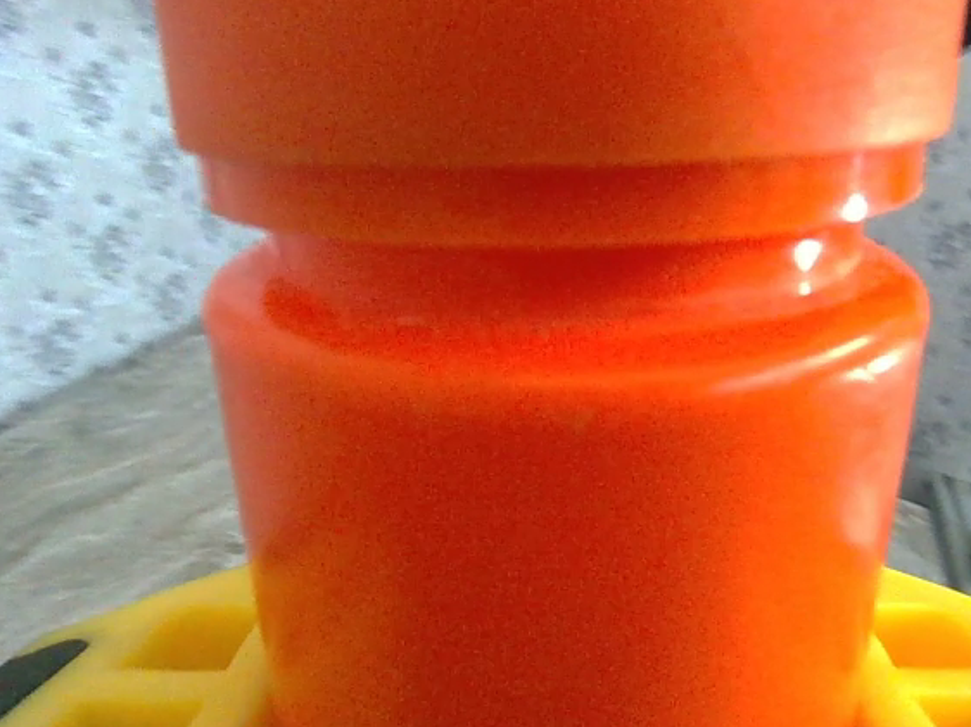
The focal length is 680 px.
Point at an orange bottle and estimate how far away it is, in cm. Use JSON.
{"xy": [567, 339], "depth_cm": 4.6}
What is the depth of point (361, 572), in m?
0.050
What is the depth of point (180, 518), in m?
0.458
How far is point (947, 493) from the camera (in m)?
0.660
